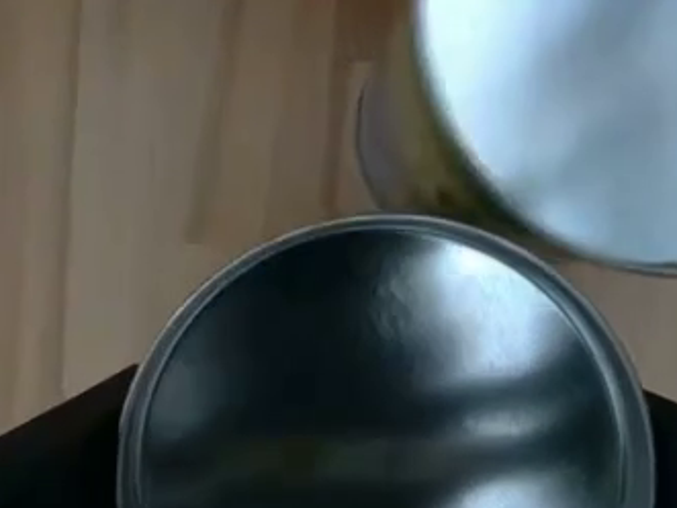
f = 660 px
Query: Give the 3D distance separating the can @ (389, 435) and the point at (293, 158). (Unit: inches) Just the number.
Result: 4.3
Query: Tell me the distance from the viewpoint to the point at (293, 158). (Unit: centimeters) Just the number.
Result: 17.9
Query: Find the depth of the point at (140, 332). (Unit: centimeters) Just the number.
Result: 17.7
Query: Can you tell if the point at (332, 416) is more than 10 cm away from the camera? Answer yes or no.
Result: No
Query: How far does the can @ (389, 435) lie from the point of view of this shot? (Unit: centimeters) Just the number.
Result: 8.4
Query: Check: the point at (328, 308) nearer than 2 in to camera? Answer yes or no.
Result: No
